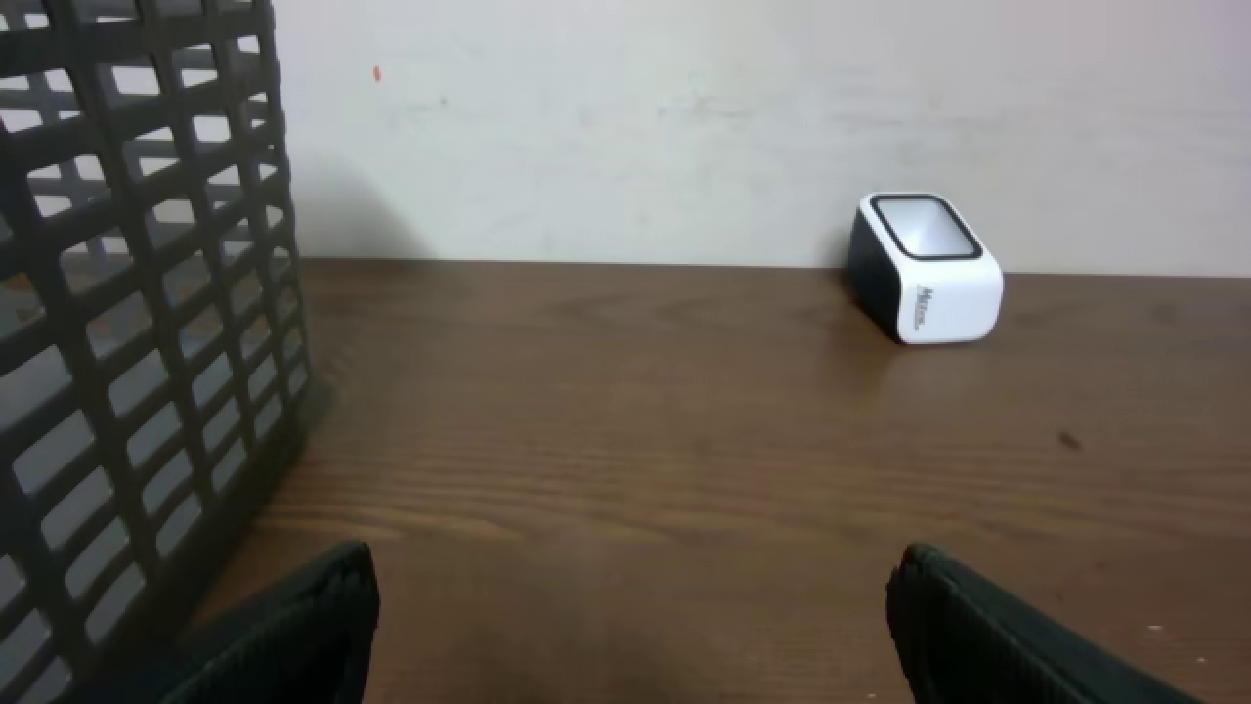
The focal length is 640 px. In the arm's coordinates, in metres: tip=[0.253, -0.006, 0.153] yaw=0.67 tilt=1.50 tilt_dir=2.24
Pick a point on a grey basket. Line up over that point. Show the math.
Grey basket: at (145, 370)
Going straight down, the gripper lands: below the picture
Offset right in the picture ≈ -0.175 m
Offset up in the picture ≈ 0.128 m
Picture right, in the arm's axes = (cos(yaw), sin(yaw)) = (cos(0.67), sin(0.67)) = (0.784, 0.621)
Picture up, in the arm's axes = (-sin(yaw), cos(yaw)) = (-0.621, 0.784)
Move = offset right × picture right + offset up × picture up = -0.175 × (0.784, 0.621) + 0.128 × (-0.621, 0.784) = (-0.217, -0.008) m
Goal = tip + move = (0.253, -0.006) + (-0.217, -0.008) = (0.036, -0.014) m
Distance to move = √((-0.217)² + (-0.008)²) = 0.217 m
Lined up before the move (within 0.02 m)? 0.217 ≥ 0.02, so no
